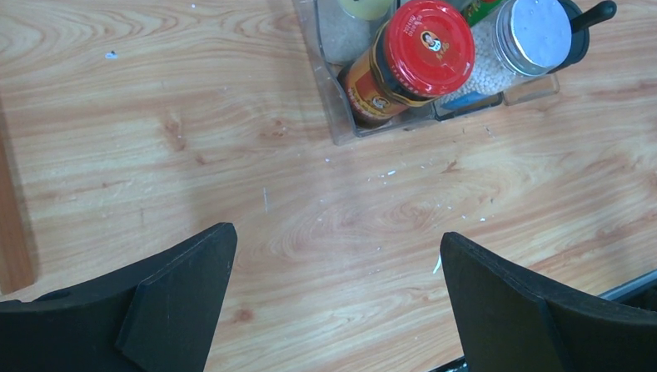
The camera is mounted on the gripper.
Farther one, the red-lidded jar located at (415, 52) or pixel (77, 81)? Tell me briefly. Depth comparison of the red-lidded jar located at (415, 52) and pixel (77, 81): the farther is pixel (77, 81).
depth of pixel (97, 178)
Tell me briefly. Pixel (97, 178) sits 29.3 centimeters from the camera.
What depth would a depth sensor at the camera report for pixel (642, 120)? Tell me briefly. From the lens, pixel (642, 120) is about 50.2 centimeters away.
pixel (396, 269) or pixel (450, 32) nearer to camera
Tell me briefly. Comparing how far pixel (396, 269) and pixel (450, 32) are from the camera, the nearer is pixel (450, 32).
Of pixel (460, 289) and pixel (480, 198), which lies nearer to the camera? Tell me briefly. Pixel (460, 289) and pixel (480, 198) differ in depth, and the closer of them is pixel (460, 289).
